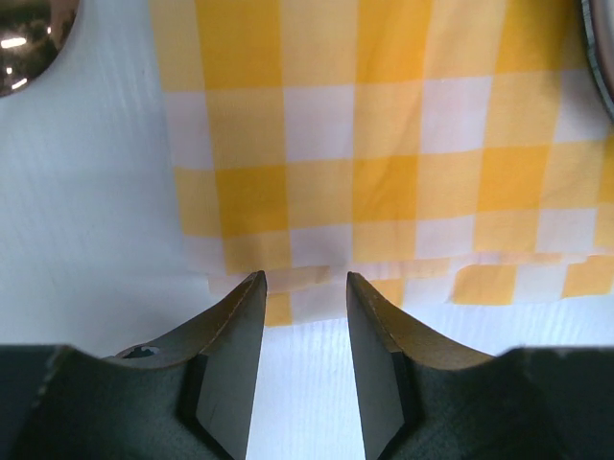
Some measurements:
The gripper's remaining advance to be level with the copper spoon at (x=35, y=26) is 43 millimeters.
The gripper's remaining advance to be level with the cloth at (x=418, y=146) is 31 millimeters.
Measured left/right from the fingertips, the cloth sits 46 millimeters to the right.
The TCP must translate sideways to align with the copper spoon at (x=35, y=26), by 79 millimeters to the left.
